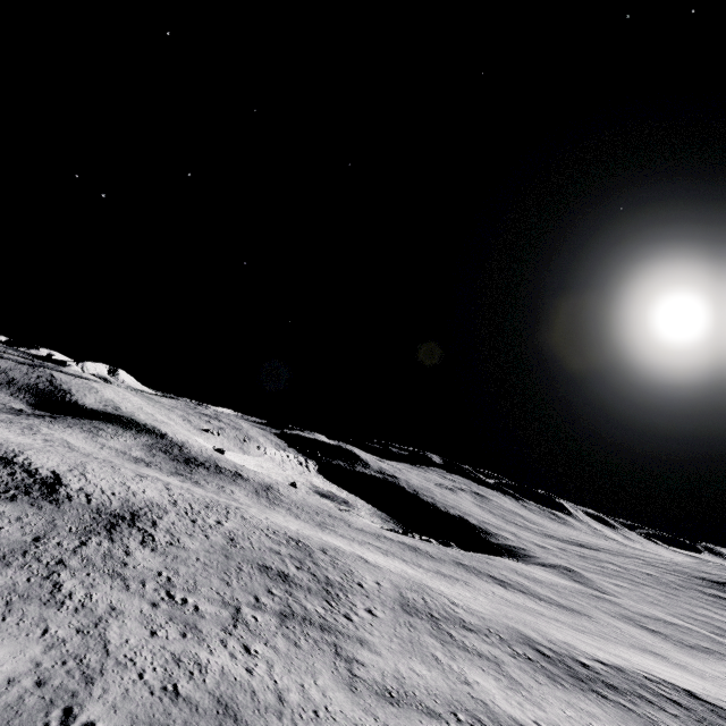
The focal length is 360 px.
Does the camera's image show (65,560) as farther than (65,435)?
No

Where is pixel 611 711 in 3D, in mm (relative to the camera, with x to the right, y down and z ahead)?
(17331, 24279, 25266)

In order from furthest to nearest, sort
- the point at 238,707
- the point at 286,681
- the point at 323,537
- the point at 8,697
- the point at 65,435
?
the point at 65,435 > the point at 323,537 > the point at 286,681 > the point at 238,707 > the point at 8,697

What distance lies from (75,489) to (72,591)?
19401mm

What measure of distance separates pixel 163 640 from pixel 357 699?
10.2 meters

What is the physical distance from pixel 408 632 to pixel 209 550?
18.2 metres

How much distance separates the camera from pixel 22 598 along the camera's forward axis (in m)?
18.6

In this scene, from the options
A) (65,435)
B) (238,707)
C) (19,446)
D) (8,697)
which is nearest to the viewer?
(8,697)

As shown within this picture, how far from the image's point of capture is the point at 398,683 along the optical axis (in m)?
20.8

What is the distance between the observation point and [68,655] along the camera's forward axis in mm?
15633

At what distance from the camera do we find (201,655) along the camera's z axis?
59.5ft

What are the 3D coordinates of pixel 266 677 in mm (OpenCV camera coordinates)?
(-4747, 15406, 17766)

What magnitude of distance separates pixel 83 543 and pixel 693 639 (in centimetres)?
9968

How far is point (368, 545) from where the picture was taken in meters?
64.8

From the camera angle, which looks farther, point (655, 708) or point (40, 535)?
point (655, 708)

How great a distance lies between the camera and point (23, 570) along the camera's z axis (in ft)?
69.1

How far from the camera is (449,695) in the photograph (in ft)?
69.0

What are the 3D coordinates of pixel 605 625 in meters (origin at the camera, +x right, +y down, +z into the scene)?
(39.34, 42.66, 58.97)

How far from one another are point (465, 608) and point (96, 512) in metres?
37.5

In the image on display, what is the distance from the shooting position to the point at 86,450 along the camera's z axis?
224 ft

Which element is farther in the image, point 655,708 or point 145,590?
point 655,708

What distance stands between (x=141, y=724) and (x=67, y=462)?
40681 millimetres

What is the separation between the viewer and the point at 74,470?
40656 millimetres
